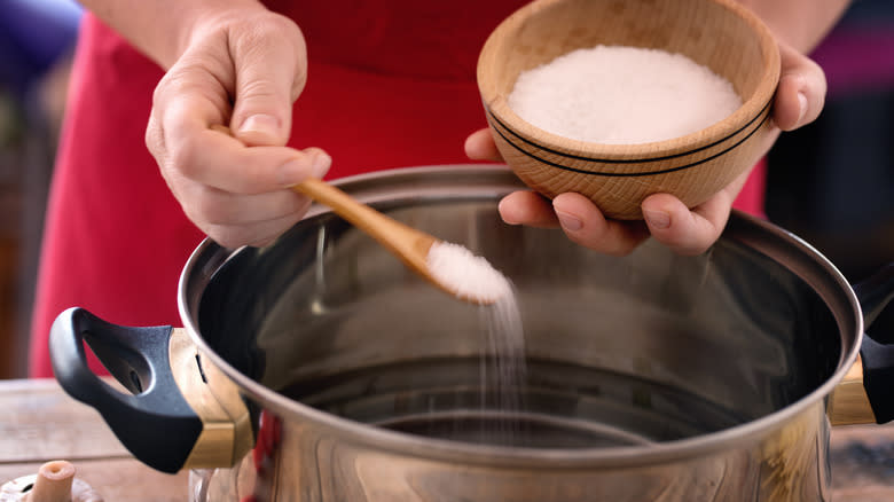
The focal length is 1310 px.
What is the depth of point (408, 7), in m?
0.666
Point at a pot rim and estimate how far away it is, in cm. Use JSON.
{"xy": [549, 457], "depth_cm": 39.8}
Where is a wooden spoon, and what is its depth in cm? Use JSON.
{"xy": [401, 241], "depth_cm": 53.1}
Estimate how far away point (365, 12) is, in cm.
66.7
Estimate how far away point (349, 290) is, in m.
0.598
